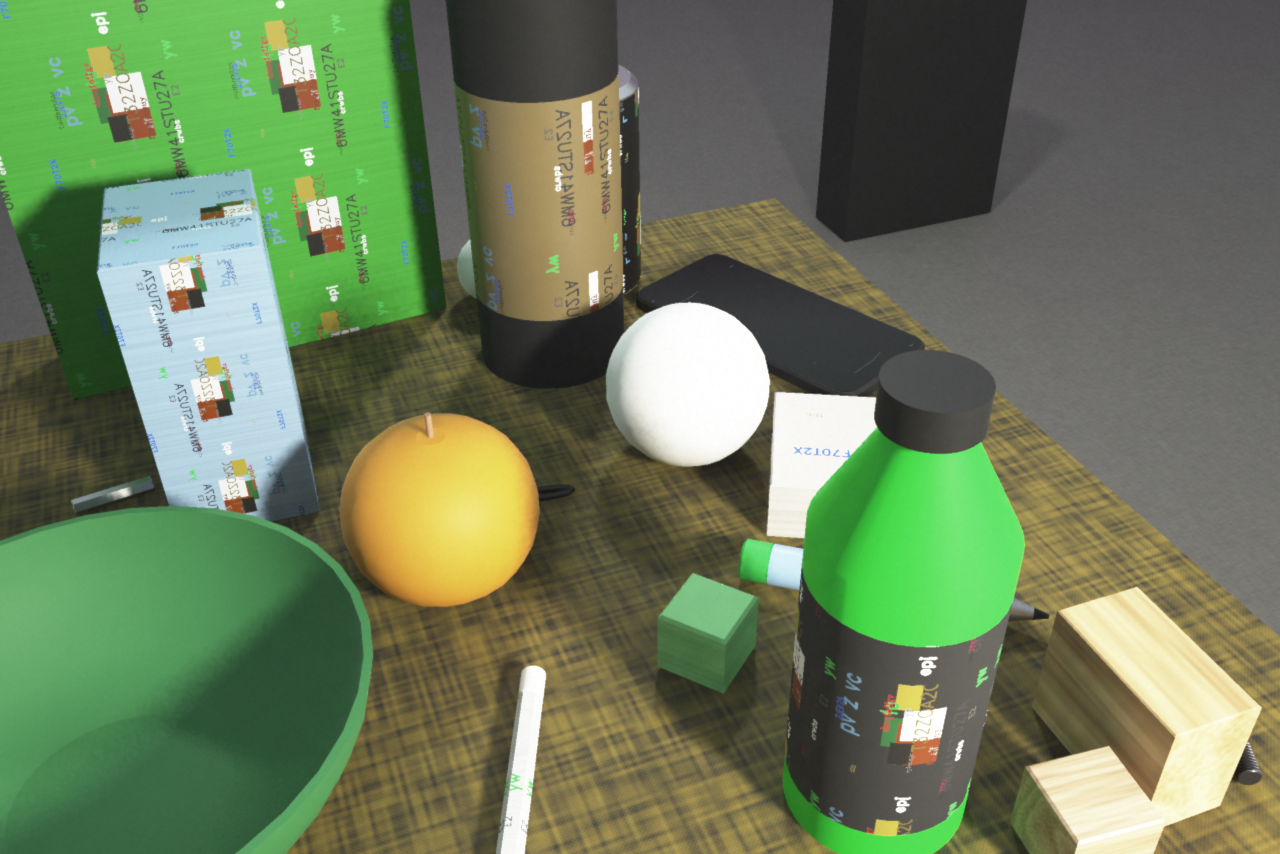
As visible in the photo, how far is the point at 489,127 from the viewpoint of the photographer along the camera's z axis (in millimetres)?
536

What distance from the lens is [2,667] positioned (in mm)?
431

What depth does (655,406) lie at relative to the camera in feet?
1.687

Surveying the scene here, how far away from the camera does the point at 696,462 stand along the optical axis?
1.752 feet

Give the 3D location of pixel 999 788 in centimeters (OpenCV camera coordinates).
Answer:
(12.2, 12.3, 41.0)

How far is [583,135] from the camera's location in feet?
1.774

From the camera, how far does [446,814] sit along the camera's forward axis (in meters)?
0.404

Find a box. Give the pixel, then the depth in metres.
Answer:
[206,344], 0.472 metres

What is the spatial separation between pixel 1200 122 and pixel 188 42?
2572mm

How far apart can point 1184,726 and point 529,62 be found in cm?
35.8

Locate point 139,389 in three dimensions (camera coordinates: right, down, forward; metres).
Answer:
(-0.197, -0.015, 0.473)

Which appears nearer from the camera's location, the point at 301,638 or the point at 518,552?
the point at 301,638

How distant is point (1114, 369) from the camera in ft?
6.003

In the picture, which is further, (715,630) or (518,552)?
(518,552)

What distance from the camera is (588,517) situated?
52.9 cm

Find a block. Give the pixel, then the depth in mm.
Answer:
(707,632), 432 mm

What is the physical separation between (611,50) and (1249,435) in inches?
57.27

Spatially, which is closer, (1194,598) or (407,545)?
(407,545)

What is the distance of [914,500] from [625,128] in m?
0.365
